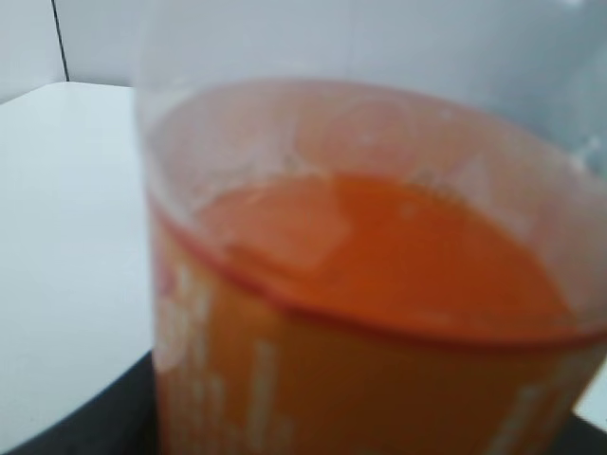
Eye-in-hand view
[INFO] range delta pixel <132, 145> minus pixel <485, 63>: -12 centimeters.
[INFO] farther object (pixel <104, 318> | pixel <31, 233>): Pixel <31, 233>.
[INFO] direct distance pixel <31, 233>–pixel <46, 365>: 14 centimeters.
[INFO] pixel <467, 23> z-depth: 59 centimeters.
